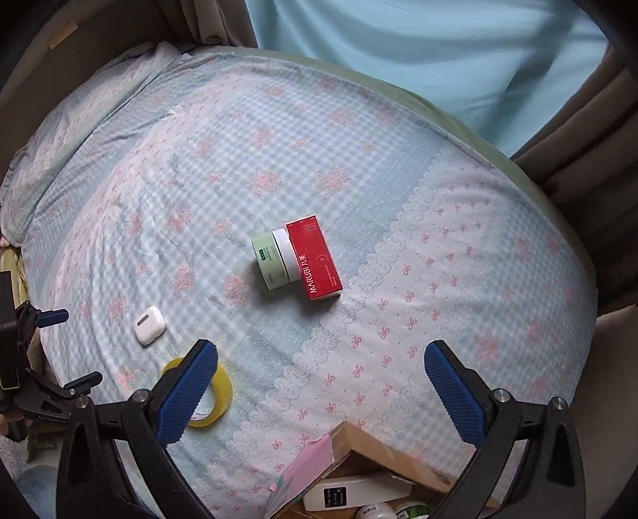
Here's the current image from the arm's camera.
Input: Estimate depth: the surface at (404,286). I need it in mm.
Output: I'd say 323 millimetres.
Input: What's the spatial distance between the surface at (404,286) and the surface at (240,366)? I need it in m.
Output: Straight line: 0.247 metres.
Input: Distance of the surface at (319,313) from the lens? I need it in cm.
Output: The surface at (319,313) sits about 31.7 centimetres away.
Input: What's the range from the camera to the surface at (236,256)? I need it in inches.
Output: Its depth is about 13.2 inches.
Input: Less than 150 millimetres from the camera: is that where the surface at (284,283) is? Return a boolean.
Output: false
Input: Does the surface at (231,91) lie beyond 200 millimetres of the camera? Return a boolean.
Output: true
